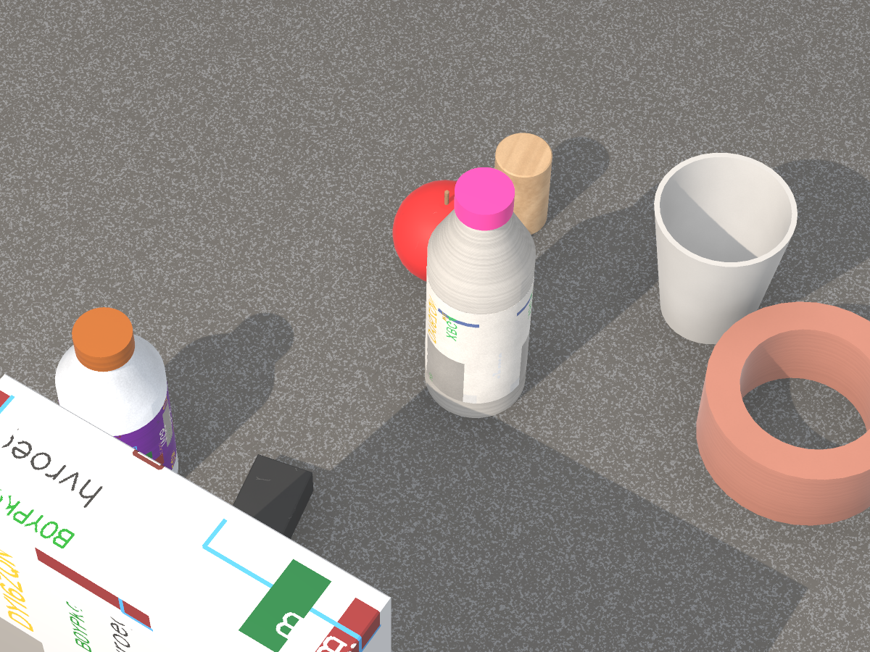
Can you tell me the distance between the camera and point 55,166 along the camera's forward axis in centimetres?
140.6

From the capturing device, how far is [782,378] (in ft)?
4.359

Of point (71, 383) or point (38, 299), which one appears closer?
point (71, 383)

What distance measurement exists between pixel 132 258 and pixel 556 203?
0.248m

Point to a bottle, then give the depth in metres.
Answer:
(118, 384), 1.191 metres

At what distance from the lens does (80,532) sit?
93.3 centimetres

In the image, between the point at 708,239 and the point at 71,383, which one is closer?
the point at 71,383

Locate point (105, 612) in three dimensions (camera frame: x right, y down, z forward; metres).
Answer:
(-0.129, 0.113, 0.938)

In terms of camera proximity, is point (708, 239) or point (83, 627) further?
point (708, 239)

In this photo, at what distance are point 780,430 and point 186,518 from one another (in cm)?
47.1

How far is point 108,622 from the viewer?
0.945 m

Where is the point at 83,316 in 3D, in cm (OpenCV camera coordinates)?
(-17.5, -0.4, 118.7)

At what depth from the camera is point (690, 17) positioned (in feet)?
4.852

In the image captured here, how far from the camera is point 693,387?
1.325 metres

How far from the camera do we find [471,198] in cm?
118.6

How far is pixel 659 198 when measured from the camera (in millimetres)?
1285

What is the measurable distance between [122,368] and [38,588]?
0.242m

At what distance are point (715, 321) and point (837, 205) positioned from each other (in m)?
0.133
